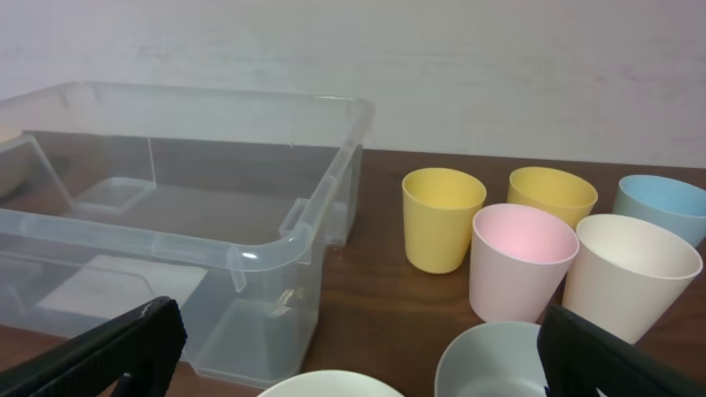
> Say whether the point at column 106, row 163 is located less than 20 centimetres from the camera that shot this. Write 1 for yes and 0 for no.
0
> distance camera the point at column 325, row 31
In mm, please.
Close to 512 millimetres.
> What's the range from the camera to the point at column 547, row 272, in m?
Roughly 0.262 metres from the viewpoint.
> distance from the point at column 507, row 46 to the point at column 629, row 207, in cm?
Best guess: 27.4 centimetres.
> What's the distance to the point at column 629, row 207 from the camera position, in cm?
The depth is 33.1 centimetres.
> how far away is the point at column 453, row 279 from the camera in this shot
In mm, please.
Around 356 millimetres.
